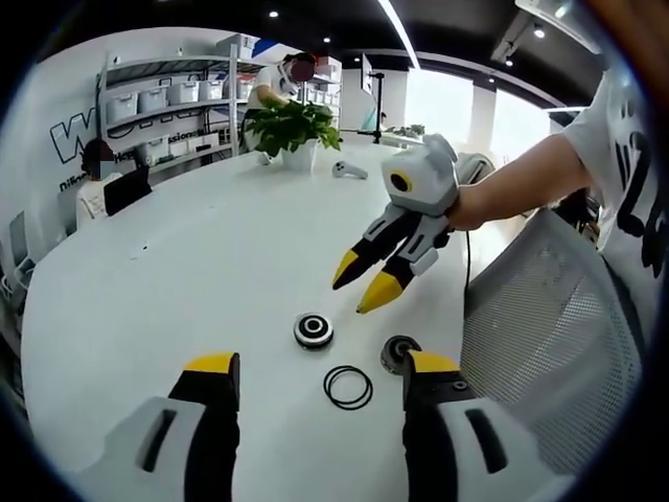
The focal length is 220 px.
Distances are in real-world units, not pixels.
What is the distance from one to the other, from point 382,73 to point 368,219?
1.90 meters

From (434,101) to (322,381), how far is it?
5.51 meters

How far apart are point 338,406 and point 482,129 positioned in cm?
550.6

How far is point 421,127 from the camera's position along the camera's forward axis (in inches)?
133.97

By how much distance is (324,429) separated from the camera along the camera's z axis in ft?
0.50

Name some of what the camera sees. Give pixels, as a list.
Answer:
- rings (347, 387)

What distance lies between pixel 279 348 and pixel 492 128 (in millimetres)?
5558

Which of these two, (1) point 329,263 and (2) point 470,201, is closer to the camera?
(2) point 470,201

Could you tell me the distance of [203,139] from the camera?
196.5 cm

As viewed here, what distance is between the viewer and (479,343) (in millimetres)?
231

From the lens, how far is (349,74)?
13.179 feet

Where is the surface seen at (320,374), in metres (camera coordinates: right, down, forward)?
(-0.011, 0.121, 0.200)

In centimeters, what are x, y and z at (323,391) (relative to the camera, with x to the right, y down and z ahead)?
(-0.8, 13.3, 18.6)

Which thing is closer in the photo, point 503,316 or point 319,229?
point 503,316

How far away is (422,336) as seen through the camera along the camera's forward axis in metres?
0.24

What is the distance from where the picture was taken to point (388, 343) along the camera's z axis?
213 millimetres

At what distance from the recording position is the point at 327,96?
342.0 centimetres
